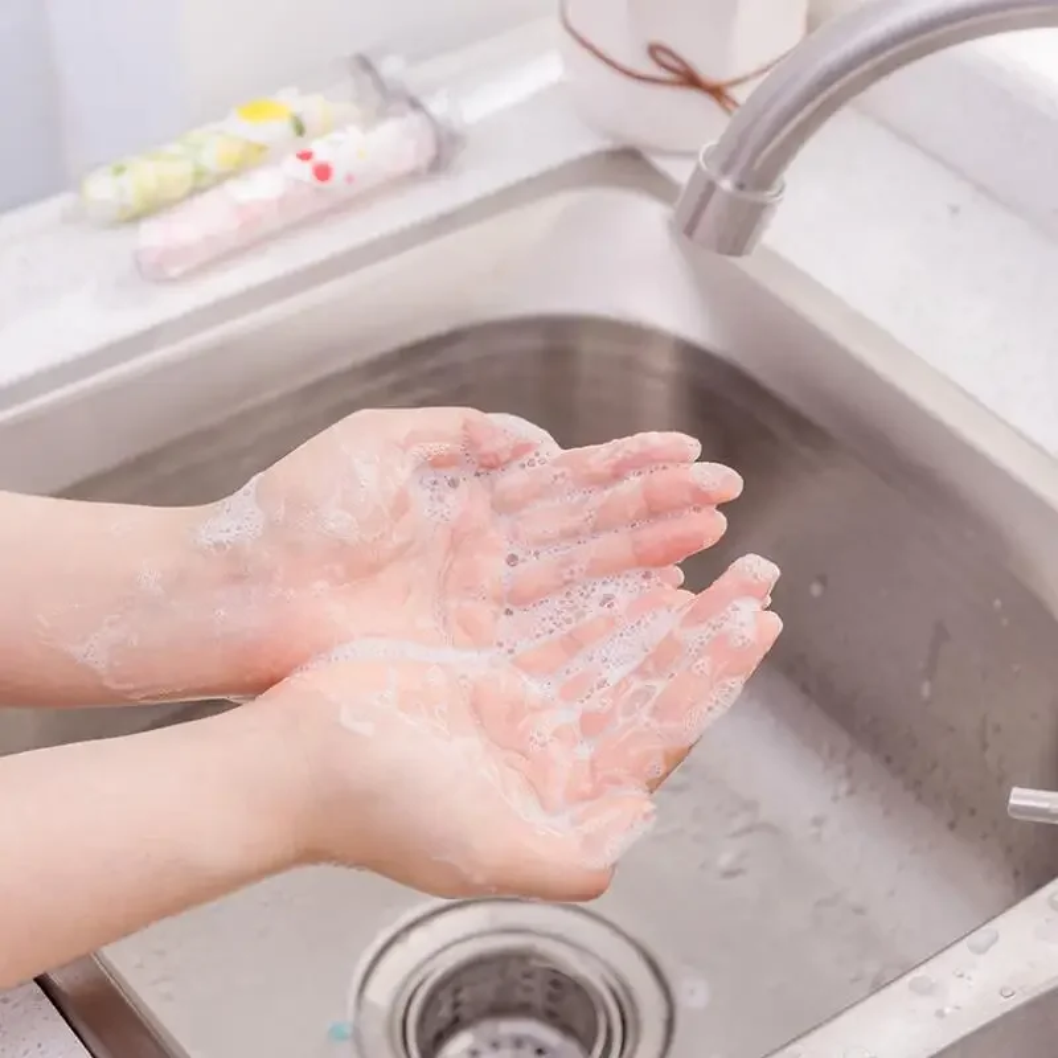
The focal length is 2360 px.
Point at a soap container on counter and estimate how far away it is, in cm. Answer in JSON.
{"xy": [240, 142], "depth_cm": 88.0}
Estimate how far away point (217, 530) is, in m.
0.77
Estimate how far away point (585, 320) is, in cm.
89.9
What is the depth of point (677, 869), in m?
0.87
